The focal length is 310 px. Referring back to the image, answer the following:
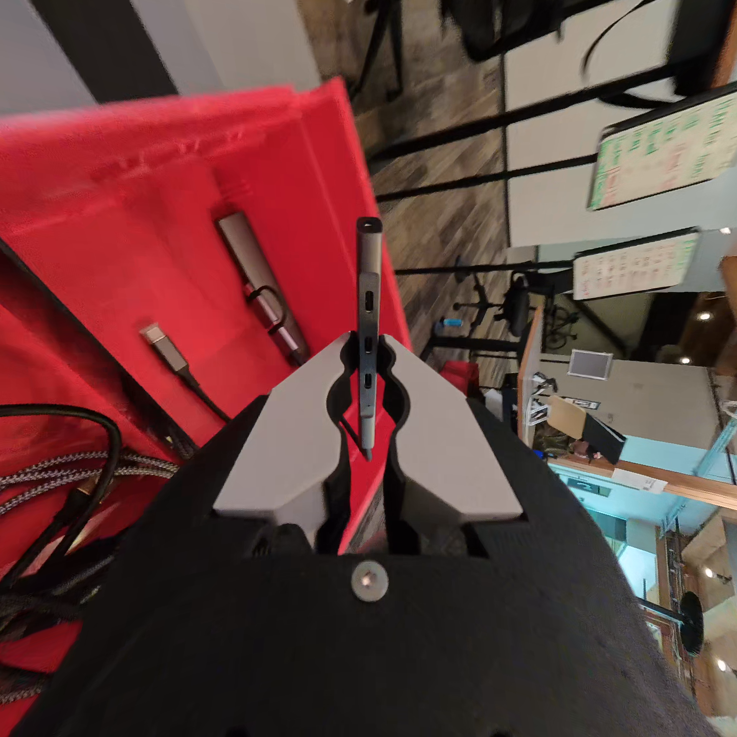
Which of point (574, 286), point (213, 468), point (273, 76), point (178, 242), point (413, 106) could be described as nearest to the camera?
point (213, 468)

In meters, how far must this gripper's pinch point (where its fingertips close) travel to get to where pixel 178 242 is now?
0.13

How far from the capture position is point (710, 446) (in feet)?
16.05

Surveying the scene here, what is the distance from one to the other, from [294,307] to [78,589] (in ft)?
0.64

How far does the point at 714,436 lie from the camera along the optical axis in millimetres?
4978

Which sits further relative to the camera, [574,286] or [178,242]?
[574,286]

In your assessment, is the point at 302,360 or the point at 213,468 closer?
the point at 213,468

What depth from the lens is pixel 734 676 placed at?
4.06 metres

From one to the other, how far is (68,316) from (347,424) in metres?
0.19

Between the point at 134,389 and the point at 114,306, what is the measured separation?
0.279 ft

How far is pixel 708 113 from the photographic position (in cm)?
74.3

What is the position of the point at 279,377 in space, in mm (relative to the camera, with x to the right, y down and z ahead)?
(-75, 8, 261)

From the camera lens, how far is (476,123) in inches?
53.30

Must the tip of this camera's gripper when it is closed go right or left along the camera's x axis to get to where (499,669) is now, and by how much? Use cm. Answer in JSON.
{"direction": "right", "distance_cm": 1.7}

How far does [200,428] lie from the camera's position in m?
0.21

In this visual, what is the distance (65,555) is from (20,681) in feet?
0.13

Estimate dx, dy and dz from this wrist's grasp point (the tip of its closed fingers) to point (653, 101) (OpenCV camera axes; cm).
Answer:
(100.6, -92.8, 94.1)

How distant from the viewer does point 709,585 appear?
15.813 ft

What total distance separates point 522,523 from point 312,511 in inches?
1.73

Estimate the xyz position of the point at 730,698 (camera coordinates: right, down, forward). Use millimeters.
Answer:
(4744, 4317, 4051)

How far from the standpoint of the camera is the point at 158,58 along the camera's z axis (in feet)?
0.56

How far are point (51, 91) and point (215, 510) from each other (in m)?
0.20

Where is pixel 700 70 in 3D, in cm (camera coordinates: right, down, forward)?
(91.4, -82.2, 85.1)

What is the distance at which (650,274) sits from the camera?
1.09 meters

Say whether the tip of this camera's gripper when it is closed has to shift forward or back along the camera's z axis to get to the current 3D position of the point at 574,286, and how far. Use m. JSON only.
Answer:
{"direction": "forward", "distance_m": 1.055}

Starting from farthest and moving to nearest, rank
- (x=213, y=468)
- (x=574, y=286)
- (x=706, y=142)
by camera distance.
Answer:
(x=574, y=286) → (x=706, y=142) → (x=213, y=468)

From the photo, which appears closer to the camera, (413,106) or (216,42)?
(216,42)
